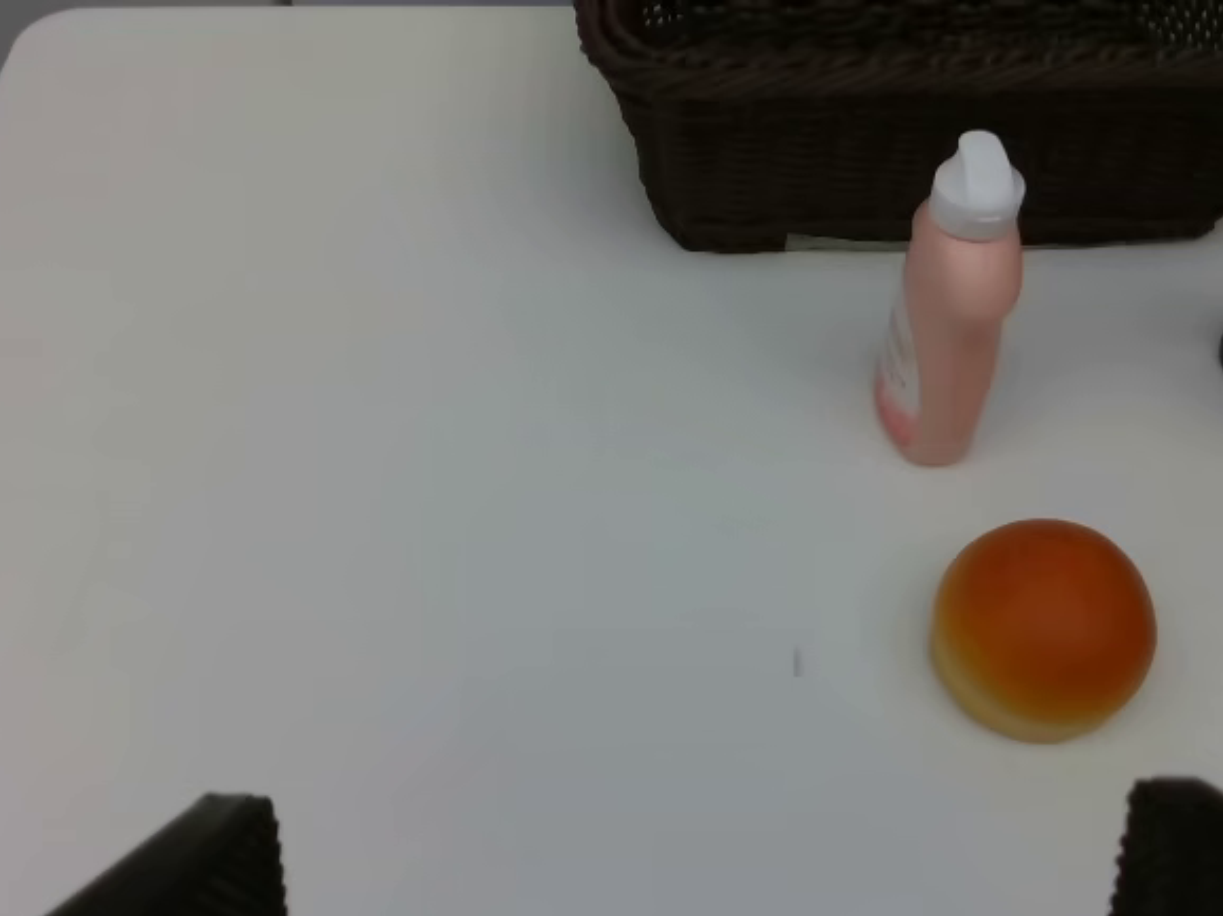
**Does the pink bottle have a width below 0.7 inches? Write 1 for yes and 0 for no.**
0

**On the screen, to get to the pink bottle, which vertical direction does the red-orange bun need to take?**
up

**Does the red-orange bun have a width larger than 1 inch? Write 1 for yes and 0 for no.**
1

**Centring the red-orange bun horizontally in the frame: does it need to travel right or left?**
left

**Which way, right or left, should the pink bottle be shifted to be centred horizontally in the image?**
left

